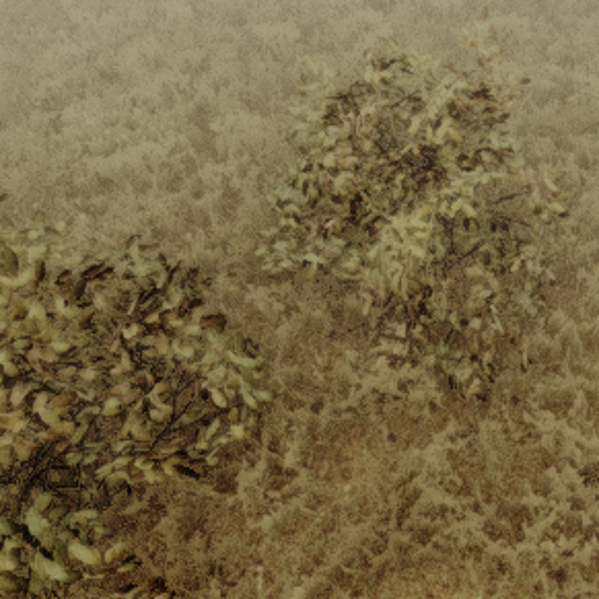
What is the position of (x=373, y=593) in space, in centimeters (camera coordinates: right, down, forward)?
(54, 188, 477)

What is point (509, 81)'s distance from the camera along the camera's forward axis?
4.58m

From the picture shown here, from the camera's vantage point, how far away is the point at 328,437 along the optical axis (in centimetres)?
522

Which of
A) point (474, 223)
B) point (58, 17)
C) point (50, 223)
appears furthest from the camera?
point (58, 17)

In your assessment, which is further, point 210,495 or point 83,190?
point 83,190

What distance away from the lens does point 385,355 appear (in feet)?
17.3

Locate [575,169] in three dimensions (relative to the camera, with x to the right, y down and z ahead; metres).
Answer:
(2.79, -1.29, 6.19)

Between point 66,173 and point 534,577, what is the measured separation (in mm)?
5602

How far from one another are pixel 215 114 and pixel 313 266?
4029 mm

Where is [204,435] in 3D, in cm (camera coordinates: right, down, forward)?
(-62, 91, 519)

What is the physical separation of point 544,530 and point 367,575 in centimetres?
119

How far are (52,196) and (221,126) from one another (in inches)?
73.7

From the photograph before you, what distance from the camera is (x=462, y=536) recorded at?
14.0 ft

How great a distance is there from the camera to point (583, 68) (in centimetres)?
679

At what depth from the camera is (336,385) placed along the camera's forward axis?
5.05 m

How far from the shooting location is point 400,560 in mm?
4737

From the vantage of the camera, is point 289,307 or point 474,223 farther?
point 289,307

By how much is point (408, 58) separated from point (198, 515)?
3.60 m

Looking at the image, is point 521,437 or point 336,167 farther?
point 521,437

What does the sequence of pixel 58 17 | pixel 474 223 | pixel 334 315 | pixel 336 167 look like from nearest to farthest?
pixel 336 167 → pixel 474 223 → pixel 334 315 → pixel 58 17

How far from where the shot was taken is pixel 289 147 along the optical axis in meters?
6.63

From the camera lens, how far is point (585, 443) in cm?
448

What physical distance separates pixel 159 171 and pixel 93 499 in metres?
3.28
